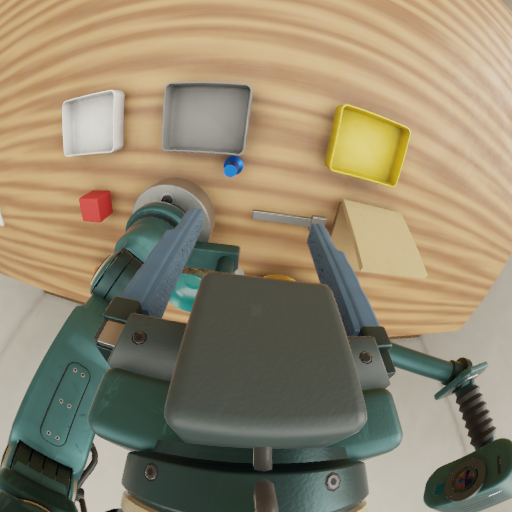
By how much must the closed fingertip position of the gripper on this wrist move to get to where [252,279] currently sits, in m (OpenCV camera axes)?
(-0.001, 0.028, -0.117)

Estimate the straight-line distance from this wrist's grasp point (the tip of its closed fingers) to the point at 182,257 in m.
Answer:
0.067

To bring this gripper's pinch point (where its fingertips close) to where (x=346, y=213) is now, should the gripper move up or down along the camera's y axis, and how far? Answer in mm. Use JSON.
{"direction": "up", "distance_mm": 46}

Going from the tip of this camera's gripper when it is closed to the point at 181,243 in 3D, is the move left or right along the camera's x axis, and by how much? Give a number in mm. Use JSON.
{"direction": "left", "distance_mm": 41}

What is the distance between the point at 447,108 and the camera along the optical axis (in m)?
0.253

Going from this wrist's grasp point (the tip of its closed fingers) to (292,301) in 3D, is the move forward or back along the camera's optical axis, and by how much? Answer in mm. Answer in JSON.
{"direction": "back", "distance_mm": 121}

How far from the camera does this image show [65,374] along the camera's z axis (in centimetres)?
11.9

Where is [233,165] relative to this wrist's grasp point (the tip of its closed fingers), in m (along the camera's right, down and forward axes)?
(-0.032, -0.106, 0.135)

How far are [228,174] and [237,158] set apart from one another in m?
0.045

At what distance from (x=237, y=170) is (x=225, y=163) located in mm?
36

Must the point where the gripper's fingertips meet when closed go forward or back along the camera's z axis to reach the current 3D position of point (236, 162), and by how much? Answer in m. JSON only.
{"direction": "forward", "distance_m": 0.161}

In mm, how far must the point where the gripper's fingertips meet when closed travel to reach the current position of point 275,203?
232

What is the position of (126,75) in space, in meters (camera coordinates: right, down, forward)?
(-0.219, -0.306, 0.250)

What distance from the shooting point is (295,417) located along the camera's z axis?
0.084 feet

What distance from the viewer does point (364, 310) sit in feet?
0.297

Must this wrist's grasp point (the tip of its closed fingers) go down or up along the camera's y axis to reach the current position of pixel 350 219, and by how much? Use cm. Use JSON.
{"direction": "up", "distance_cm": 3.4}

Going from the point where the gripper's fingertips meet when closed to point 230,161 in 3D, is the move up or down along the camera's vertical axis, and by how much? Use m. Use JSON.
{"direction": "up", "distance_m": 0.124}

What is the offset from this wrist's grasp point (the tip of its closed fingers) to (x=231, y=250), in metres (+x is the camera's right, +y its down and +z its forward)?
(-0.038, 0.015, 0.176)

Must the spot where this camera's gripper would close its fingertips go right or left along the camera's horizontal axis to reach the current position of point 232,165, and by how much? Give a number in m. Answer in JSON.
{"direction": "left", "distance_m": 0.034}
